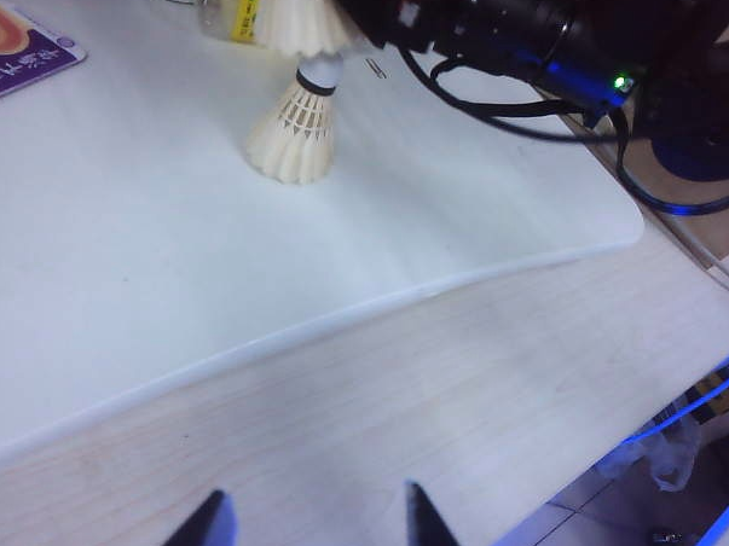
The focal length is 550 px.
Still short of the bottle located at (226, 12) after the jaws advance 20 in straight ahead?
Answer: no
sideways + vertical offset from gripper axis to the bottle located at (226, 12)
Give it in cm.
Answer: Move the gripper 10.8 cm to the left and 5.6 cm up.
